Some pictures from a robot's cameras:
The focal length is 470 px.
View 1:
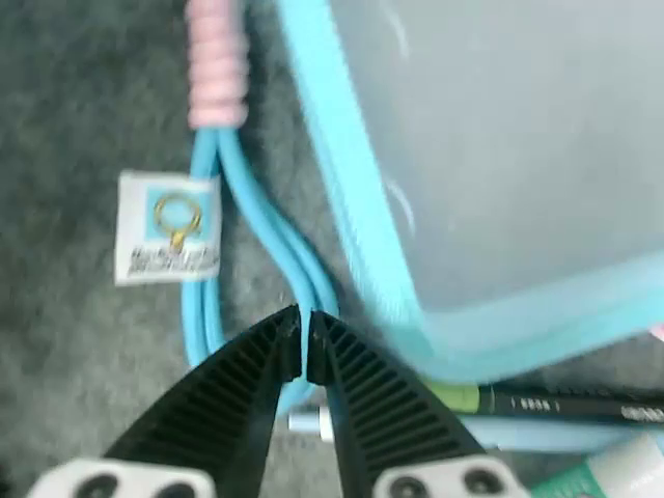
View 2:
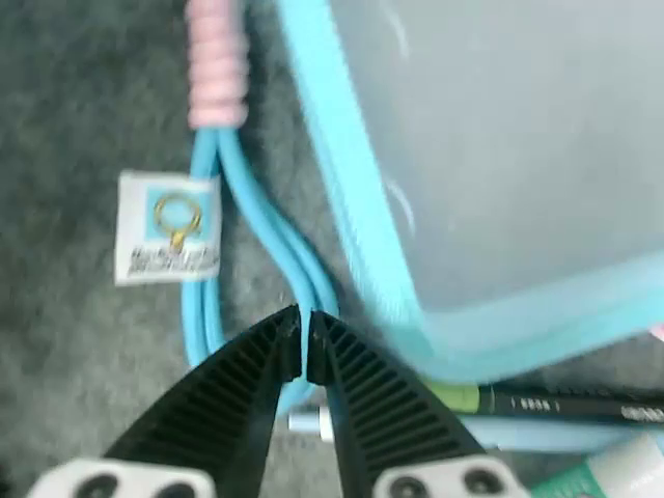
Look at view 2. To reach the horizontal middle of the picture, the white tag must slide right.
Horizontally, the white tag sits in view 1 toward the left.
